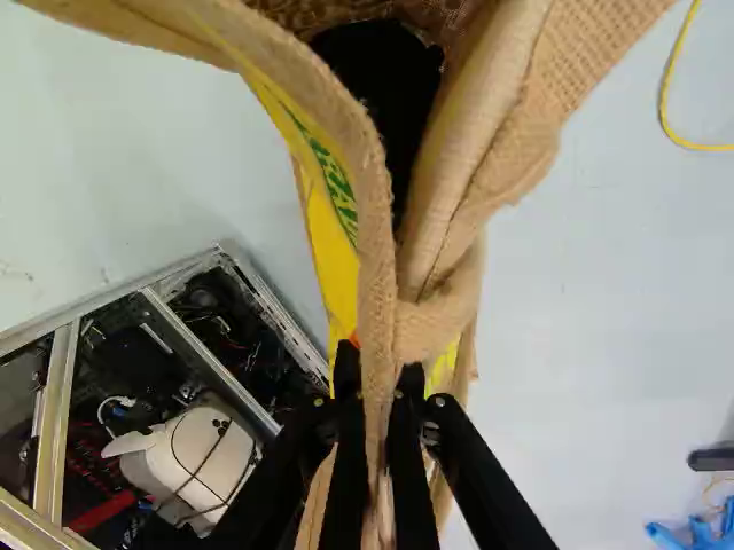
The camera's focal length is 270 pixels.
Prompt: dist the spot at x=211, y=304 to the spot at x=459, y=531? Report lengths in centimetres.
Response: 123.4

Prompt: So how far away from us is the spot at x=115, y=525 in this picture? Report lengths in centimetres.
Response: 27.1

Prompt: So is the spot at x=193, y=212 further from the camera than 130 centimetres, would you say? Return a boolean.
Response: False

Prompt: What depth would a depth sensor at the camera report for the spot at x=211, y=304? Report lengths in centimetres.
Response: 56.9

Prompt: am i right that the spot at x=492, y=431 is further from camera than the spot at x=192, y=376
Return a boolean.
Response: True

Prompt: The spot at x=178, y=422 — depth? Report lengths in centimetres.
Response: 34.0

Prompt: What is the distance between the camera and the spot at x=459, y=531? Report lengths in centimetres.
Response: 105.8

